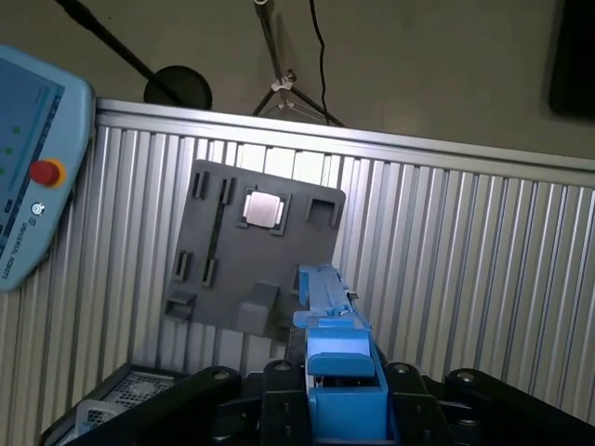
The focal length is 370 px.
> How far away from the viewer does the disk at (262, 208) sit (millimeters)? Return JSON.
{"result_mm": 479}
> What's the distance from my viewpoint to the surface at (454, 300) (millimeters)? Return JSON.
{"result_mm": 498}
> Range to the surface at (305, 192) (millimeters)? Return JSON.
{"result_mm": 486}
